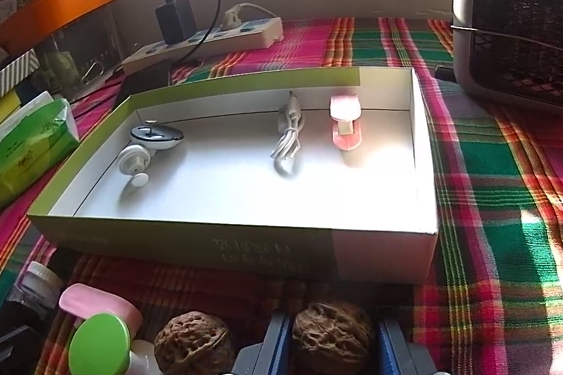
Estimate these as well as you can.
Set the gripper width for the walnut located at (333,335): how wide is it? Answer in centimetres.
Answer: The walnut located at (333,335): about 2.7 centimetres.
